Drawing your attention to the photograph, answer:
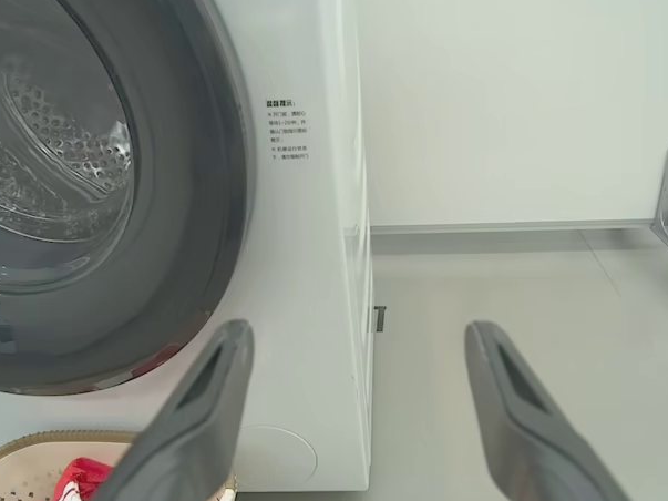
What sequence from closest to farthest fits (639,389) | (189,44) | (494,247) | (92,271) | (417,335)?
(189,44) < (92,271) < (639,389) < (417,335) < (494,247)

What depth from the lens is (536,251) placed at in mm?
1192

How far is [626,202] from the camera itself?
1.082 metres

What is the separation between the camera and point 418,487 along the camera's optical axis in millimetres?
633

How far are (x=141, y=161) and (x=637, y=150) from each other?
957 mm

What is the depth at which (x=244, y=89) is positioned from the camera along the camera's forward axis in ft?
1.372

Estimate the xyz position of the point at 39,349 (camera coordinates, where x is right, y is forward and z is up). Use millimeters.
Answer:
(-267, 481, -89)

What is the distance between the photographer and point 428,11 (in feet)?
3.251

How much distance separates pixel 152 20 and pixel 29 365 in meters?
0.318

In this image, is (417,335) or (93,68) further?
(417,335)

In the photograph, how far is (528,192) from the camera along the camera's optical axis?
109.3 cm

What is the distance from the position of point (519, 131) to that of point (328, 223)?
0.718 metres

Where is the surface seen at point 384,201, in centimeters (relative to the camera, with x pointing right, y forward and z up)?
(10.2, 113.0, 9.9)

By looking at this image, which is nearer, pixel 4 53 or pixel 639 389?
pixel 4 53

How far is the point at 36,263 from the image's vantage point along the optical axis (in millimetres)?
514

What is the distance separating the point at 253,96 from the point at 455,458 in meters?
0.505

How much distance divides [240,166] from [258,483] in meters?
0.381

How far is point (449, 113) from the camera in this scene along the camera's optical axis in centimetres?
105.0

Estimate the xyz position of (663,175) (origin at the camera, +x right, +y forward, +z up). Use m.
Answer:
(0.629, 1.056, 0.143)

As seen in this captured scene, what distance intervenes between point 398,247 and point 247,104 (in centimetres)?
88.4

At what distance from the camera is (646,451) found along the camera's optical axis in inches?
25.58

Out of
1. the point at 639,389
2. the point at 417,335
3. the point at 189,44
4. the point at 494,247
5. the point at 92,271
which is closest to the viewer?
the point at 189,44

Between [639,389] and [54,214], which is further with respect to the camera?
[639,389]
